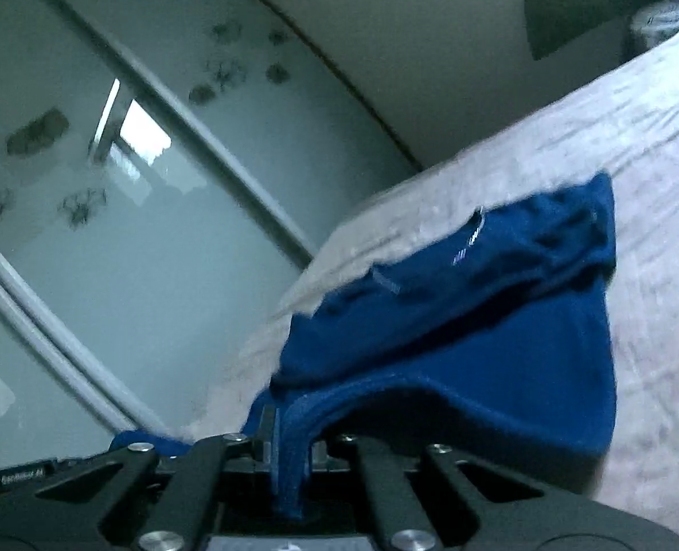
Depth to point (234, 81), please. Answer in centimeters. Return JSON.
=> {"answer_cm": 137.2}
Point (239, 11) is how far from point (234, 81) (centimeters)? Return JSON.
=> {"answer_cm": 43.4}
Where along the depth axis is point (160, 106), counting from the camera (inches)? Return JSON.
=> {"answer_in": 46.3}
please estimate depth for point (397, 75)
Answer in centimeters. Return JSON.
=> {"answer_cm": 163.8}
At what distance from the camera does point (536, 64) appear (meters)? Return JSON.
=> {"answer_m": 1.315}
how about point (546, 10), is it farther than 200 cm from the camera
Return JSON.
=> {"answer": false}
